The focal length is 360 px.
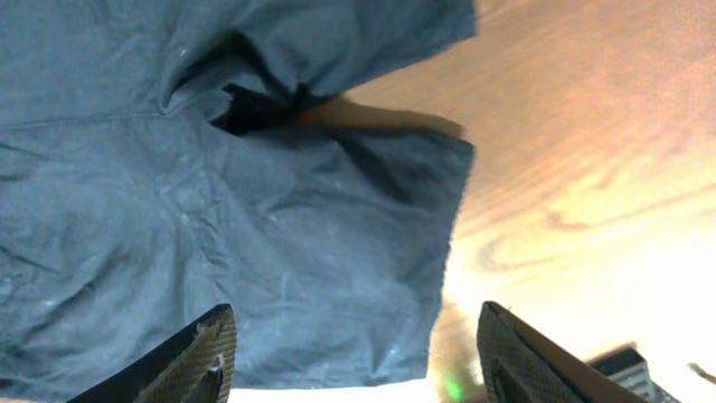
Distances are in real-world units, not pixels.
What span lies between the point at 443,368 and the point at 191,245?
281 millimetres

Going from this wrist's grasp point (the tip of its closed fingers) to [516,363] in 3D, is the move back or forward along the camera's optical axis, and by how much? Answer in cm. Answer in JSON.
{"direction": "back", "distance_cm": 2.4}

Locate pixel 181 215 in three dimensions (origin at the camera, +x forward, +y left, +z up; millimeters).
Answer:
(295, 141, -13)

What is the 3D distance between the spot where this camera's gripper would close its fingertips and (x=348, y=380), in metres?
0.31

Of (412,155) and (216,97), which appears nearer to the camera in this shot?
(216,97)

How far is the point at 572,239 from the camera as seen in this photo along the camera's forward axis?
1.142ft

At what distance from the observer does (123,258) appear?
0.30 metres

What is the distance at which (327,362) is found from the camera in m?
0.36

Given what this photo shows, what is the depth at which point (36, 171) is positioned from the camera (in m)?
0.27

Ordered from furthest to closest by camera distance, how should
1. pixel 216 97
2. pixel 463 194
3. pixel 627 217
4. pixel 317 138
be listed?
pixel 627 217
pixel 463 194
pixel 317 138
pixel 216 97

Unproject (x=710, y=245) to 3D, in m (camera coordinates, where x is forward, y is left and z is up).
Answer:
(0.371, -0.367, -0.047)

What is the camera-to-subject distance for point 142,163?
0.912 ft

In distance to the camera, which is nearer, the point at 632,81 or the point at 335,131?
the point at 335,131

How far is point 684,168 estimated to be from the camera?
1.105ft

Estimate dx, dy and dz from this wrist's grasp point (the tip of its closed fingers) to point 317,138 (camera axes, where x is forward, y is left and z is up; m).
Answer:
(0.171, 0.027, 0.080)

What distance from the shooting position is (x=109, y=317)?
1.040 ft

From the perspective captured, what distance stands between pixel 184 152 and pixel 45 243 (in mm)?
138

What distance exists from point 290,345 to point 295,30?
276mm

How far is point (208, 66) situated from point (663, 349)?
551mm

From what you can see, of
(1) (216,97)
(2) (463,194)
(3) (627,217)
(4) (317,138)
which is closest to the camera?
(1) (216,97)

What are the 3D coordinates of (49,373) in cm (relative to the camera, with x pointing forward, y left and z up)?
(32.8, 27.8, -15.8)

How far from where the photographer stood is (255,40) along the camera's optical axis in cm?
25.8

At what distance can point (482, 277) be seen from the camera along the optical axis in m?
0.35

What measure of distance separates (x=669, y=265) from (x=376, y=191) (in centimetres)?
33.4

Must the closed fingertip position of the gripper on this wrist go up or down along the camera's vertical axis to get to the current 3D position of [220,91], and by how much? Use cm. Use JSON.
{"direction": "up", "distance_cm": 10.7}

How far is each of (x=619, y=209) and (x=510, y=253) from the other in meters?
0.11
